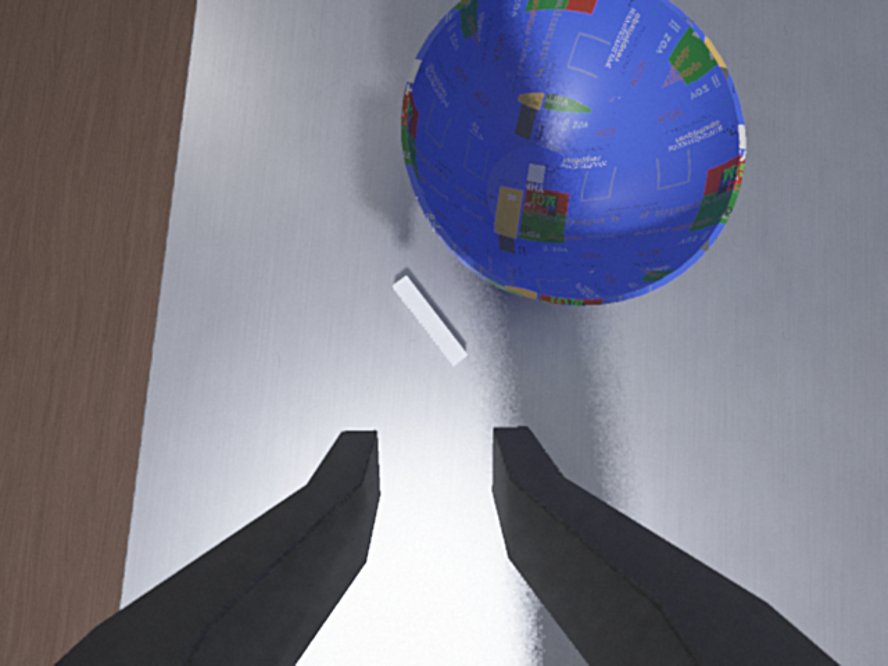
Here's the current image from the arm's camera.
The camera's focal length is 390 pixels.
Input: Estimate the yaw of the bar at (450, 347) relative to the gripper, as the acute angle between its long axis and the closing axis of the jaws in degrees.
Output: About 53°
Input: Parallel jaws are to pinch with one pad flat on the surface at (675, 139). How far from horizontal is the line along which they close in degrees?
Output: About 32°
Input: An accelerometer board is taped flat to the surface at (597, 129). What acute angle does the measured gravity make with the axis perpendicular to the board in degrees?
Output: About 43°
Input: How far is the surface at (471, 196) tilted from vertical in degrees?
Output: About 48°
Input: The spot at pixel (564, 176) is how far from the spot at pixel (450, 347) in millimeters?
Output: About 142 mm
